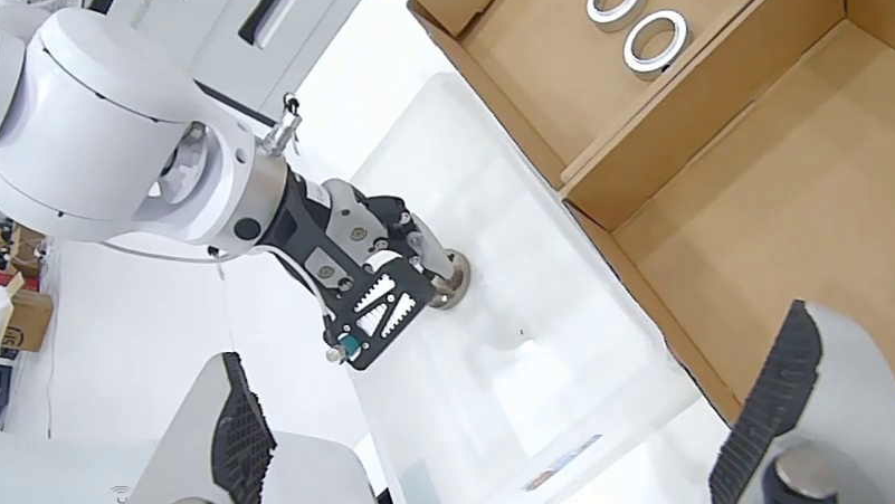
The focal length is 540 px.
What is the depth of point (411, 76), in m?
0.591
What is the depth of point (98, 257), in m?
3.490
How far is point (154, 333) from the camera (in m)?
2.667
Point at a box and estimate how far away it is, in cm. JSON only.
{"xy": [31, 312], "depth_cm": 360.2}
